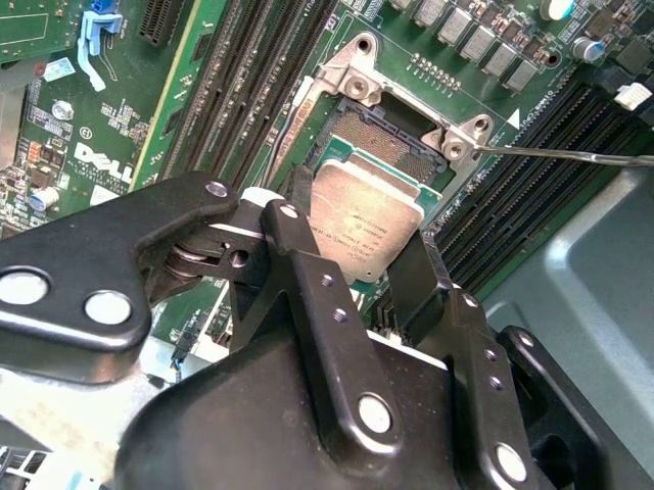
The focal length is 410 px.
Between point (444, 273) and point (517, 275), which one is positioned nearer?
point (444, 273)

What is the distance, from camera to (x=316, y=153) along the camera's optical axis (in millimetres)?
167

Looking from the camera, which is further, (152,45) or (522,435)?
(152,45)

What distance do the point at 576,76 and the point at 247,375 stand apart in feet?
0.51

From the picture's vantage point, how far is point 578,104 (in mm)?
153

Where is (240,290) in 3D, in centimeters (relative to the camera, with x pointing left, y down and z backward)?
(2.3, 1.3, -11.1)

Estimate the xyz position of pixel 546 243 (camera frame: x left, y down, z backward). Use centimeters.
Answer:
(-10.3, 0.0, -18.9)

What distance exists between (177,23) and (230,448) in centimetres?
14.6

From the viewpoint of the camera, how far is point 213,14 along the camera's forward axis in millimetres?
130

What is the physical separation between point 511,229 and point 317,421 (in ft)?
0.50

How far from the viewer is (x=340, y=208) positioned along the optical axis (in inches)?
5.41

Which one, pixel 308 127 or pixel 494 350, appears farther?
pixel 308 127

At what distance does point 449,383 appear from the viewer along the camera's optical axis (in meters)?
0.09

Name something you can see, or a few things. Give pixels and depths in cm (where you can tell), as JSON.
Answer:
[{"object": "cpu", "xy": [365, 227], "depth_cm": 13.9}, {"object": "thin wire locking lever", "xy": [573, 155]}]

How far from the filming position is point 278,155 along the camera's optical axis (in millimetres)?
169

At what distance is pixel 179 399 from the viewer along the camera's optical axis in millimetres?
57

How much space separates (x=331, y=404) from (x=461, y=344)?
48mm

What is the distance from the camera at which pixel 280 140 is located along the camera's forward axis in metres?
0.17
